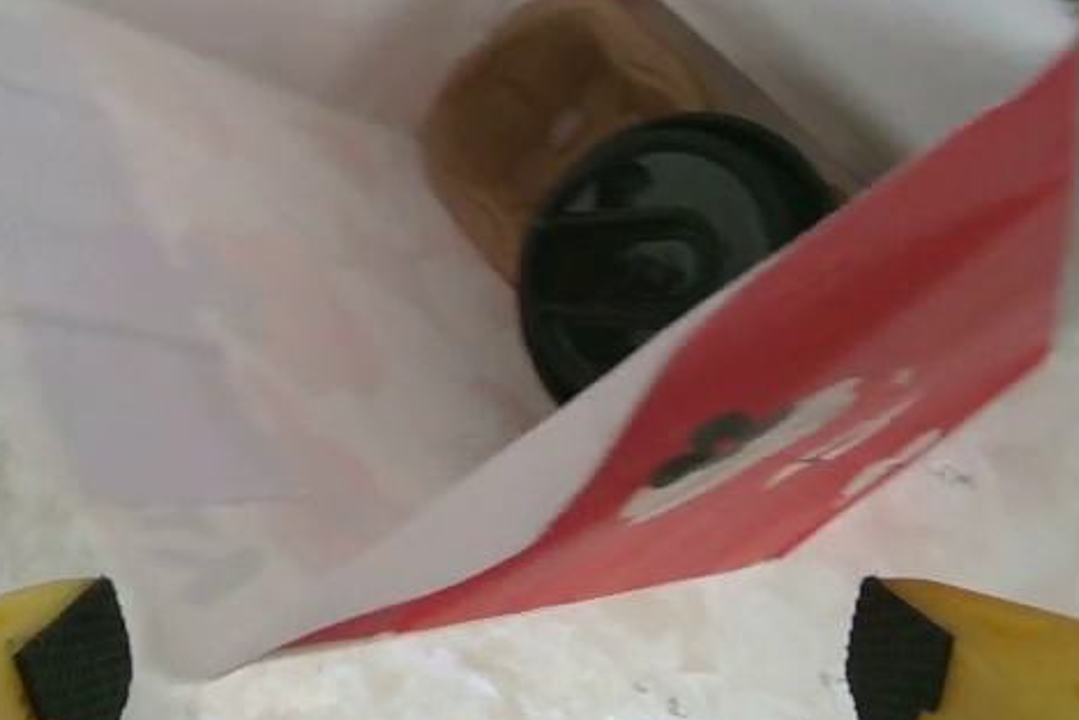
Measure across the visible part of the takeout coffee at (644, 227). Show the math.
Real span ≈ 7.8 cm
Edge pixels: (518, 319), (774, 134)
Span in the image = sqrt((774 - 518)^2 + (319 - 134)^2) = 316 px
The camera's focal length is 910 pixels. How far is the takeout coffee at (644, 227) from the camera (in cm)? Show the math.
Depth = focal length * real span / span in the image = 910 * 7.8 / 316 = 22.5 cm
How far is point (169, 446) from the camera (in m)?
0.146
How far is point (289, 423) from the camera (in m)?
0.175
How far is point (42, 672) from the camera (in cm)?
7.9
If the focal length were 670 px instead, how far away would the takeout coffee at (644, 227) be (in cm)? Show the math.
Depth = focal length * real span / span in the image = 670 * 7.8 / 316 = 16.5 cm
